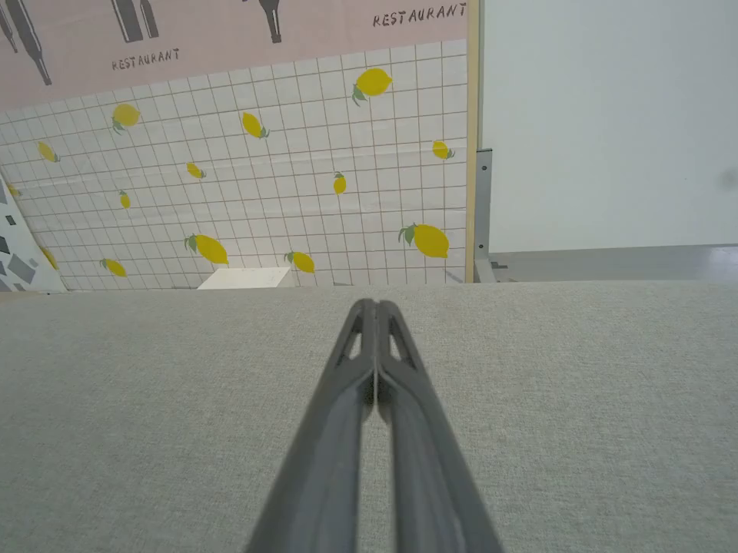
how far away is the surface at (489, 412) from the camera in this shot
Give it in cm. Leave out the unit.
25.3

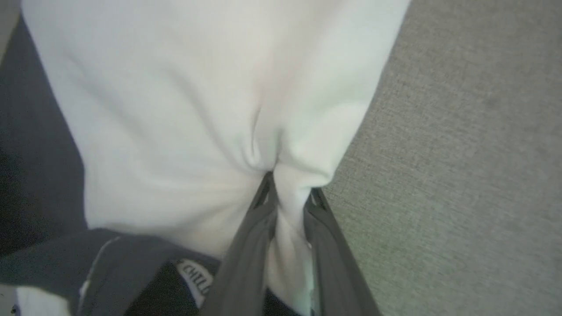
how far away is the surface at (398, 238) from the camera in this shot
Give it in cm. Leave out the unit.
10.5

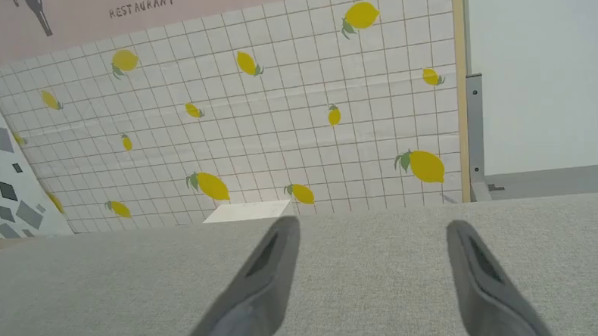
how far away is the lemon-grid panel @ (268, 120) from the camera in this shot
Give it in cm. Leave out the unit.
96.4

